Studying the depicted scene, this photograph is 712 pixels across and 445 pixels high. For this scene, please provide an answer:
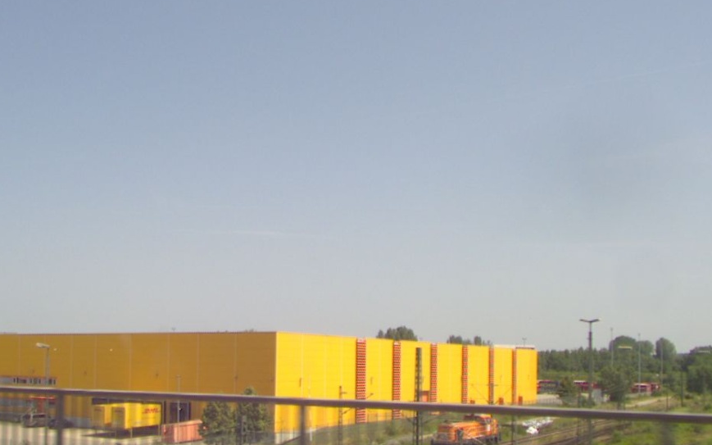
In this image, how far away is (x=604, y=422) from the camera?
5.19 metres

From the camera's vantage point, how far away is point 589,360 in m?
45.8

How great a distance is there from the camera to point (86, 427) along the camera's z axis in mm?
6795

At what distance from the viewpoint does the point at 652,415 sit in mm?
5088

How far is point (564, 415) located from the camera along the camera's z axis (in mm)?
5253

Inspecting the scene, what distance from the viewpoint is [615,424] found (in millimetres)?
5102
